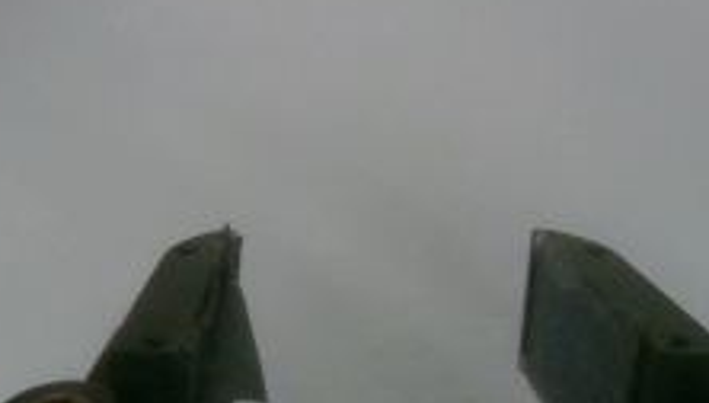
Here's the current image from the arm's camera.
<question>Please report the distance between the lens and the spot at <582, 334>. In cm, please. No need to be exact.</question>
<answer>9 centimetres.</answer>
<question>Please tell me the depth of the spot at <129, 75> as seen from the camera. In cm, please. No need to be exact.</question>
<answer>20 centimetres.</answer>
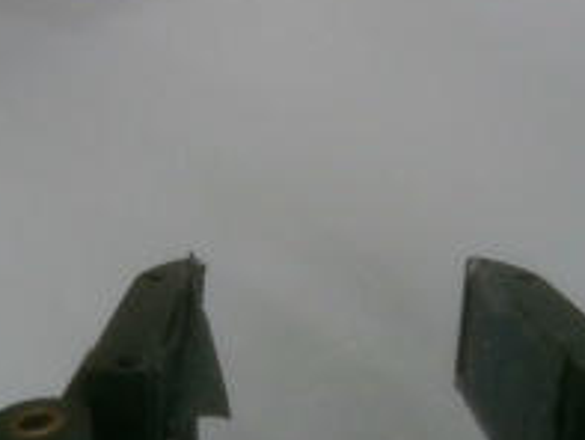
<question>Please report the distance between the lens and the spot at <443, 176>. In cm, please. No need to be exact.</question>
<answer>21 centimetres.</answer>
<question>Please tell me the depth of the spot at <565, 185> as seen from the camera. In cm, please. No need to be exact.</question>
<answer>21 centimetres.</answer>
